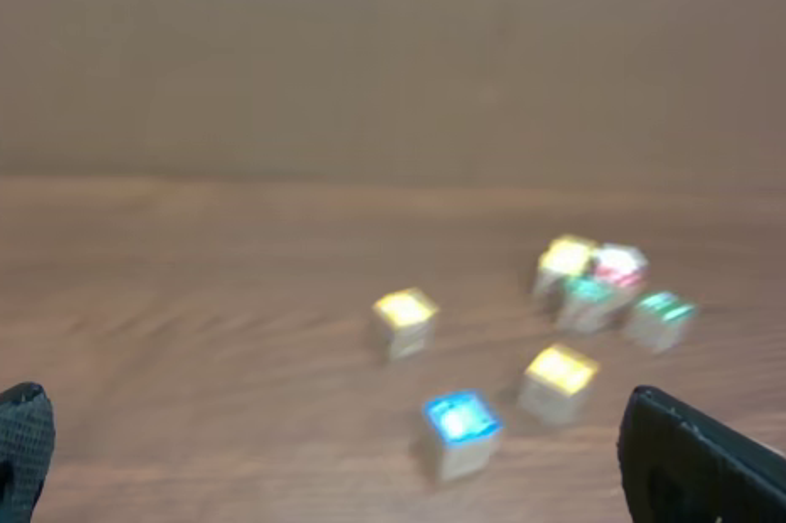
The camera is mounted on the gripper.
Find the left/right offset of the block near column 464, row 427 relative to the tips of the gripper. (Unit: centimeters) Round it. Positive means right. +7
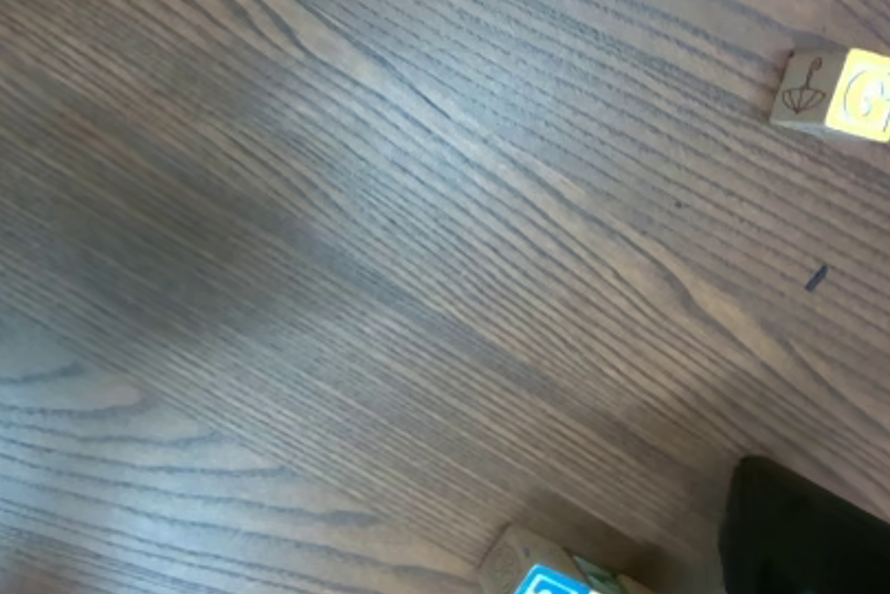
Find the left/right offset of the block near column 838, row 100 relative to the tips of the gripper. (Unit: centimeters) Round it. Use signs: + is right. +19
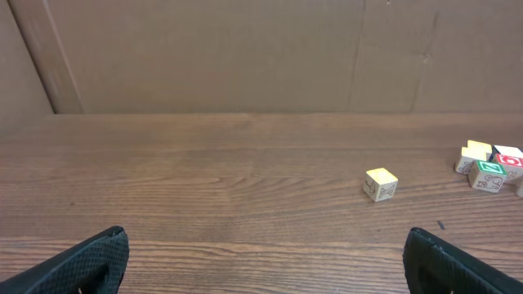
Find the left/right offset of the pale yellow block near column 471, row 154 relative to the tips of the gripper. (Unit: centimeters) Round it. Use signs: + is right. +31
